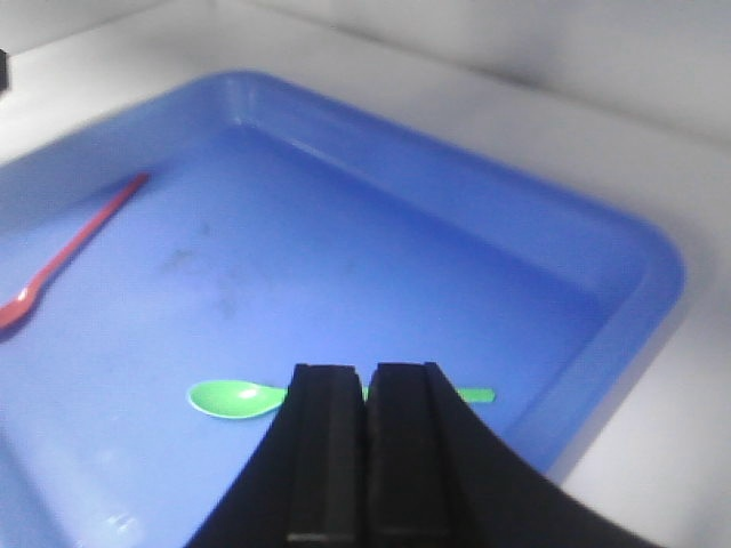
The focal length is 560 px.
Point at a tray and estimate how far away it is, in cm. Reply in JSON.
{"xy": [300, 228], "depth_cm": 30.5}
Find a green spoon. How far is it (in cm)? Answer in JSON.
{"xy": [219, 399], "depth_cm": 22.3}
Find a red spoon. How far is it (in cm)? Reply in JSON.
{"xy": [18, 307], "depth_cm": 27.4}
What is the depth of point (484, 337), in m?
0.240
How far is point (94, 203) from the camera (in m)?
0.337
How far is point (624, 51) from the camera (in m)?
0.357
